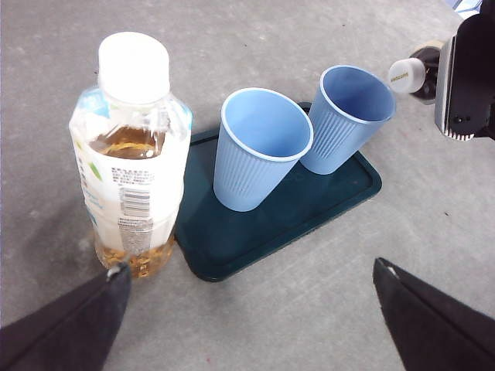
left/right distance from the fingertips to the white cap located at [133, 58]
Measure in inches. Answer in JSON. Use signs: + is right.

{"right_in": -2.1}

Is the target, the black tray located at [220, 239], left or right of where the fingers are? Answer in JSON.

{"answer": "left"}

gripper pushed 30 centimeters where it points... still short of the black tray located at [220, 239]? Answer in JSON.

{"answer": false}

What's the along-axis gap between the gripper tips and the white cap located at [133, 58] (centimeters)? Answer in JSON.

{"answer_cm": 6.2}

